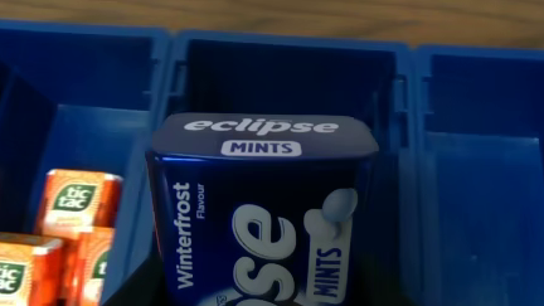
Query: Does the tray at pixel x=525, y=142 lie left or right of the jaws? Tell me briefly.
Result: It's right for the tray at pixel x=525, y=142.
Query: Measure how far the dark blue mint box at pixel x=262, y=218 is from the gripper's fingertips. Tell me briefly.
Result: 4 centimeters, roughly.
Query: What's the approach-axis offset to the tray at pixel x=525, y=142 from the fingertips? Tell me briefly.
Result: 12 centimeters.
